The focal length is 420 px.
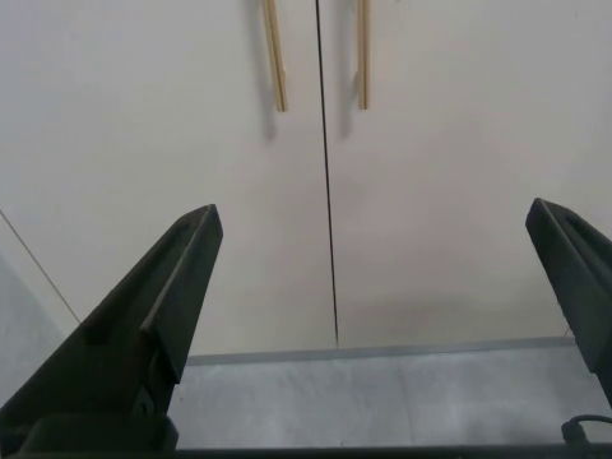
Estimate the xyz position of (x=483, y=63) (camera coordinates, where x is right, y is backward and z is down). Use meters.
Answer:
(0.158, -0.356, -0.149)

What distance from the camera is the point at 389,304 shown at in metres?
0.573

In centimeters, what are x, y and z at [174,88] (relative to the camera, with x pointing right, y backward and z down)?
(-11.6, -38.0, -12.5)

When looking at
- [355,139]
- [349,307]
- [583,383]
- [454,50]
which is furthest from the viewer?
[583,383]

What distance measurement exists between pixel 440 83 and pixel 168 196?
29.9cm

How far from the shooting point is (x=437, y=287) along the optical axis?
0.549 meters

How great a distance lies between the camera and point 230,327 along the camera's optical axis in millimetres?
606

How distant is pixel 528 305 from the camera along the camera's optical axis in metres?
0.577

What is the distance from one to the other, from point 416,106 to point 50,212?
40.4 cm

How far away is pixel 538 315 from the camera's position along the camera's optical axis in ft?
1.946

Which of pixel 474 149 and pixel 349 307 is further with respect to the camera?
pixel 349 307

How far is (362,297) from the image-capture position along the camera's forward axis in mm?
562

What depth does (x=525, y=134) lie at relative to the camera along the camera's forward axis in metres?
0.401

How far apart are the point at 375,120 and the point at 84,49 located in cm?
25.6

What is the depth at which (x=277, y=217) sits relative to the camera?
473mm

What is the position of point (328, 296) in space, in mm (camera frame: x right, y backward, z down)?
(30, -560, 90)

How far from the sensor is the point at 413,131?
0.401 m

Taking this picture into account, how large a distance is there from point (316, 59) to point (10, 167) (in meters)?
0.326

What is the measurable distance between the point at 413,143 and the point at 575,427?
21.90 inches

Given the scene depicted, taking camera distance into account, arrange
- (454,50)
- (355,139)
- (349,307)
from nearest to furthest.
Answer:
(454,50)
(355,139)
(349,307)

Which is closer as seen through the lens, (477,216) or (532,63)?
(532,63)

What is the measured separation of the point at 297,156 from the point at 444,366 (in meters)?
0.505

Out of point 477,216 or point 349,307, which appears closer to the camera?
point 477,216
